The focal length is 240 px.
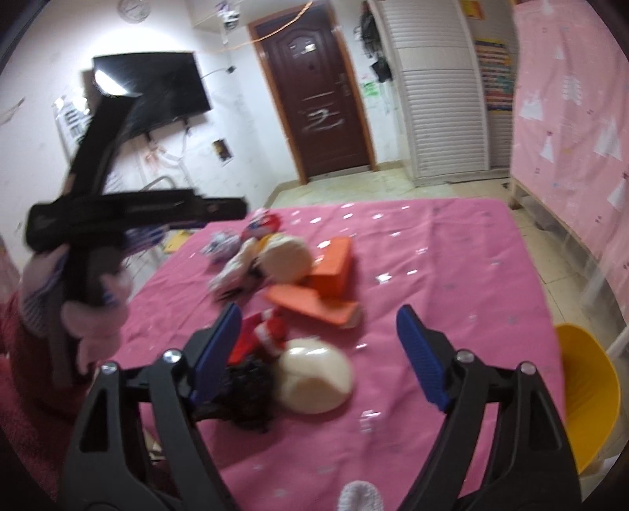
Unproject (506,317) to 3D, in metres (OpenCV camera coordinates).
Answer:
(0.160, 0.059, 0.154)

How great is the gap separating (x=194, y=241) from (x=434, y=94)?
1.948 meters

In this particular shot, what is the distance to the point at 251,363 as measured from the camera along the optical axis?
150 mm

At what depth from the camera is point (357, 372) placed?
6.48 inches

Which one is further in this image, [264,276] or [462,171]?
[462,171]

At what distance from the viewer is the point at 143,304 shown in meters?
0.310

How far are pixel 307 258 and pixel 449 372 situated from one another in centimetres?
19.2

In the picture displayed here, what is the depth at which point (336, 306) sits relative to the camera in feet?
0.657

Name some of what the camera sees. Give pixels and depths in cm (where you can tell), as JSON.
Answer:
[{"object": "yellow bin", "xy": [589, 389]}, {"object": "cream bowl", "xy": [314, 372], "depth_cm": 14.7}]

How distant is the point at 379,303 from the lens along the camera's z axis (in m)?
0.216

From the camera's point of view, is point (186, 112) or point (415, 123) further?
point (415, 123)

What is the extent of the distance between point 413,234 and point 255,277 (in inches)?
7.83

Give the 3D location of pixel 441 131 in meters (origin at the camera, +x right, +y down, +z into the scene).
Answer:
(1.009, -0.951, 1.639)

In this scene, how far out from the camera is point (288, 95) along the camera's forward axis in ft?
7.205

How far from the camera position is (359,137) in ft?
7.833

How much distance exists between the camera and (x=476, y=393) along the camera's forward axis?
0.164ft

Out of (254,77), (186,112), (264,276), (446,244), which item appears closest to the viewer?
(446,244)

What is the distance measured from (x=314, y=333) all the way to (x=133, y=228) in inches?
6.54
